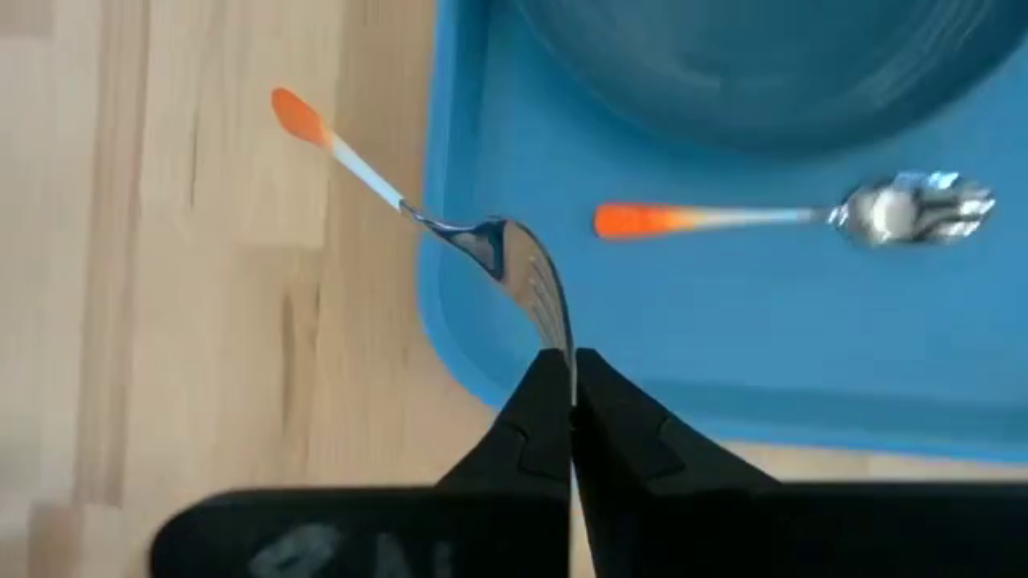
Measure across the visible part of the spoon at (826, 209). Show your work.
Physical span ≈ 17.5 cm
Endpoints: (594, 217), (992, 205)
Apparent span = √((992 − 594)² + (217 − 205)²) = 398 px
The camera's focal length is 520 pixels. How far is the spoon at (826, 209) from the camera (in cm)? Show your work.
Distance from the camera = focal length × physical span ÷ apparent span = 520 × 17.5 ÷ 398 = 22.9 cm
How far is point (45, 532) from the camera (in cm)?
26.5
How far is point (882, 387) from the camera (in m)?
0.254
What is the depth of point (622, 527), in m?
0.066
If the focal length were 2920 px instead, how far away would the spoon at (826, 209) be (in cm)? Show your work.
Distance from the camera = focal length × physical span ÷ apparent span = 2920 × 17.5 ÷ 398 = 128.4 cm
